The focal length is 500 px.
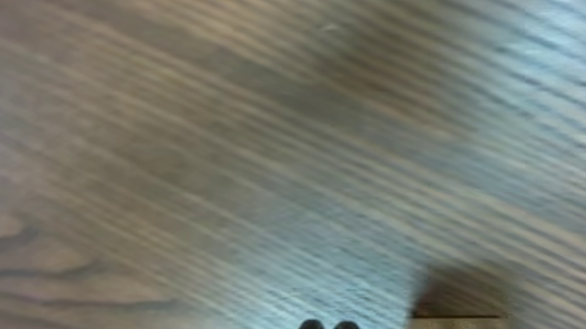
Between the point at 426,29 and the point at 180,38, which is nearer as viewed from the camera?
the point at 426,29

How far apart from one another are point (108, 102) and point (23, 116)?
3.6 centimetres

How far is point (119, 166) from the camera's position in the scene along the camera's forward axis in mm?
179

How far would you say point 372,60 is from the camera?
14.9cm

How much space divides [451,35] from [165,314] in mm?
139

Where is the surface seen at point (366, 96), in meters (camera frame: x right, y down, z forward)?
(0.023, -0.021, 0.151)

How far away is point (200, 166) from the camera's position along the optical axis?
0.560 feet

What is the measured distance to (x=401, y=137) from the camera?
15.0cm

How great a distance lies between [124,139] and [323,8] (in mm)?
83

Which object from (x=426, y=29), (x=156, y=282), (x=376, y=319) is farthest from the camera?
(x=156, y=282)

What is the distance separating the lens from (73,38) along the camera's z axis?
0.175 meters

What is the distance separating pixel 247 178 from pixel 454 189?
67 millimetres

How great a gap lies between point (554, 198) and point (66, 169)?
0.166 m

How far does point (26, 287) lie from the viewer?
0.201 meters

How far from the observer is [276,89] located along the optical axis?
15.9 cm

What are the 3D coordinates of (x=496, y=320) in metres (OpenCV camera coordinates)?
(0.064, 0.049, 0.149)

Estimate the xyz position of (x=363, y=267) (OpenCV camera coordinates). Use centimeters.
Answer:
(2.3, 3.4, 16.1)

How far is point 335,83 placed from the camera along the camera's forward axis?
0.153 metres

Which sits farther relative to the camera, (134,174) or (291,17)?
(134,174)

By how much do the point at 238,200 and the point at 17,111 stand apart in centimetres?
9.0

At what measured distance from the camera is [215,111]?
16.5cm

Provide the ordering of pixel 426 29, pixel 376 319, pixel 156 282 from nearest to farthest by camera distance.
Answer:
1. pixel 426 29
2. pixel 376 319
3. pixel 156 282

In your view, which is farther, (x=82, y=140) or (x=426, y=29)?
(x=82, y=140)
